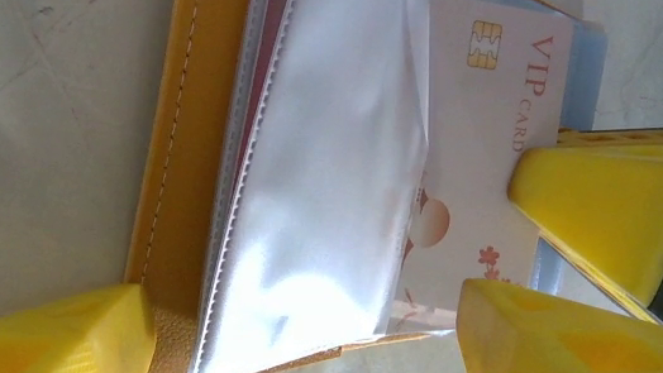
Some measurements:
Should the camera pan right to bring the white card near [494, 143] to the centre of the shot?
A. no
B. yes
B.
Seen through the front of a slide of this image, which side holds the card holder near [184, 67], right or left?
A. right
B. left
B.
